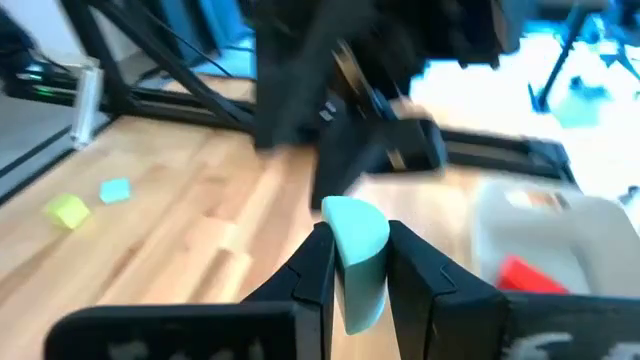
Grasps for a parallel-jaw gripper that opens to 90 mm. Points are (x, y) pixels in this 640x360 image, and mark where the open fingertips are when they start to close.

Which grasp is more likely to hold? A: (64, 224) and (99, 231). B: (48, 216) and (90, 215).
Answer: B

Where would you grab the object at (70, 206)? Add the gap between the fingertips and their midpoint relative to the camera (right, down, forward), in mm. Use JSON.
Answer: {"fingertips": [[42, 223], [97, 204]], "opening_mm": 61, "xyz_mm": [-329, 44, 413]}

